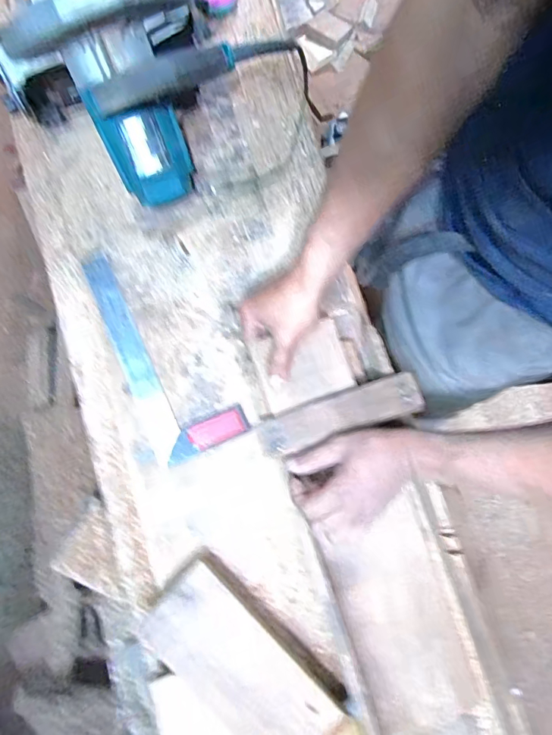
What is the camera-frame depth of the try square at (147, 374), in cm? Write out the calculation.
Edges: (99, 253), (199, 454)
Physical size across the line of sight ≈ 30.2 cm
Size in the image = sqrt((199 - 99)^2 + (454 - 253)^2) = 225 px
Focal length ≈ 450 px
Depth = focal length * physical size / size in the image = 450 * 30.2 / 225 = 60.4 cm
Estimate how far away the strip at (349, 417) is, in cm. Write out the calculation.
Edges: (259, 442), (419, 388)
Physical size across the line of sight ≈ 19.1 cm
Size in the image = sqrt((419 - 259)^2 + (442 - 388)^2) = 169 px
Depth = focal length * physical size / size in the image = 450 * 19.1 / 169 = 50.9 cm
